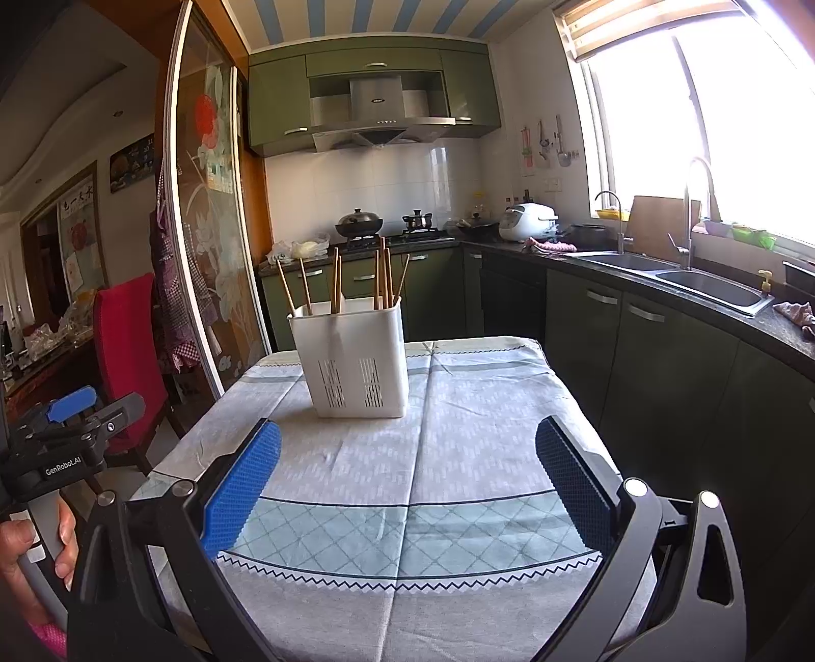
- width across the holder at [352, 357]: 14.1 centimeters
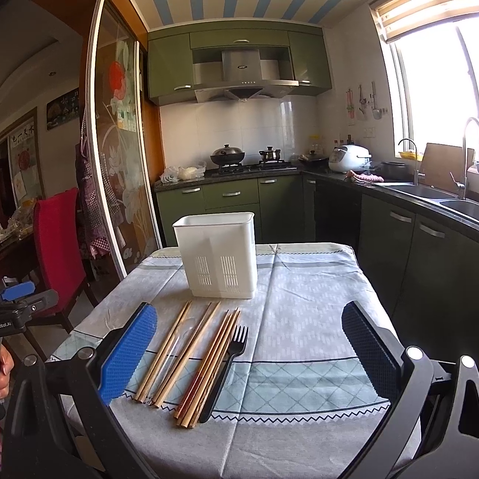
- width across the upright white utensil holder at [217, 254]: 14.2 centimeters
